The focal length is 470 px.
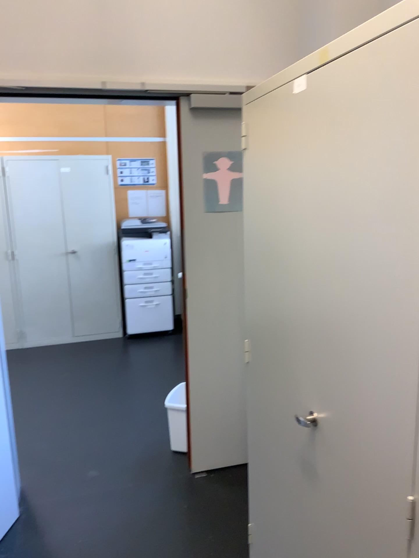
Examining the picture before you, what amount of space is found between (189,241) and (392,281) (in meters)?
1.55

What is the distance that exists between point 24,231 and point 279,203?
378cm

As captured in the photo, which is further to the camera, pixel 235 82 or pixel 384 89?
pixel 235 82

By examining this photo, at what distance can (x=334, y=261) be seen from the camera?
3.60 feet

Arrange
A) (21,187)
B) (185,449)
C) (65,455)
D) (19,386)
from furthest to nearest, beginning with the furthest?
1. (21,187)
2. (19,386)
3. (65,455)
4. (185,449)

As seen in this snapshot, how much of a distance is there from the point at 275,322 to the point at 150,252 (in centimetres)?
346

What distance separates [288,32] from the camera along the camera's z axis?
2.29 meters

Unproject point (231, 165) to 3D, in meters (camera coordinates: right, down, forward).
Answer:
(0.12, -0.55, 2.39)

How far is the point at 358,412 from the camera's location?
104cm

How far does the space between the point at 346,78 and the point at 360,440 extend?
78 centimetres

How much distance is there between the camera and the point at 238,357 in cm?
259

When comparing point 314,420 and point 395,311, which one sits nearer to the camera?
point 395,311

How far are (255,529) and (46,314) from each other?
346 cm

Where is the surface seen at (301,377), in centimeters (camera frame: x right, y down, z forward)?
(27, 31, 138)

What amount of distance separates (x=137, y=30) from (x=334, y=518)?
2085 millimetres

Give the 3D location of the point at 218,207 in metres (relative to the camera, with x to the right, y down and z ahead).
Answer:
(0.05, -0.34, 2.39)

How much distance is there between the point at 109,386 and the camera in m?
3.78

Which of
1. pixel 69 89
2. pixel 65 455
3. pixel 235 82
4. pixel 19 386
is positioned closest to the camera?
pixel 69 89

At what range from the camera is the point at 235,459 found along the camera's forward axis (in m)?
2.69

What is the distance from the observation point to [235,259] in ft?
8.04

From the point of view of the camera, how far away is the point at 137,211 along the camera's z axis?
4898mm

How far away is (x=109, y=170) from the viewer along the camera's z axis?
468cm

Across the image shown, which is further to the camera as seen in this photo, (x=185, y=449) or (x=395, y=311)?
(x=185, y=449)
